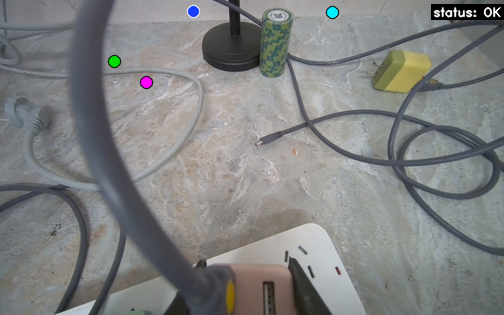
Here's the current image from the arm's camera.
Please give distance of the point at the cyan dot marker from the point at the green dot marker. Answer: 409 mm.
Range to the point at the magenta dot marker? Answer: 258 mm.
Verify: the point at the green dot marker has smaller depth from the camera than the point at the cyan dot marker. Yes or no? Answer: Yes.
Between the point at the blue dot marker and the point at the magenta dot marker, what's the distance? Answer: 203 mm.
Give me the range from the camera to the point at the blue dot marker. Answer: 352 mm.
